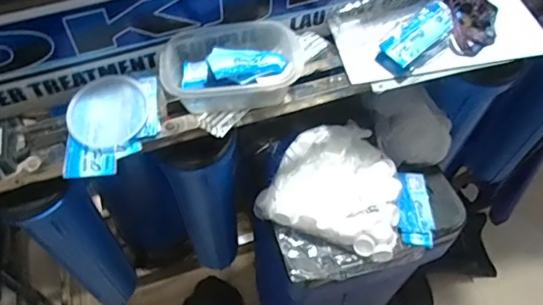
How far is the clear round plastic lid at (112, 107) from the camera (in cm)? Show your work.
Edges: (66, 112), (147, 112)
Actual size ≈ 11.0 cm
Size in the image = 147 - 66 = 81 px
Focal length ≈ 480 px
Depth = focal length × actual size / size in the image = 480 × 11.0 / 81 = 65.2 cm
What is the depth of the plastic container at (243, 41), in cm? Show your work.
Edges: (158, 75), (304, 59)
Actual size ≈ 19.9 cm
Size in the image = √((304 - 158)² + (75 - 59)²) = 147 px
Depth = focal length × actual size / size in the image = 480 × 19.9 / 147 = 65.0 cm
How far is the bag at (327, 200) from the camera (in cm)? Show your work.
Edges: (258, 195), (395, 246)
Actual size ≈ 24.3 cm
Size in the image = √((395 - 258)² + (246 - 195)²) = 146 px
Depth = focal length × actual size / size in the image = 480 × 24.3 / 146 = 79.9 cm
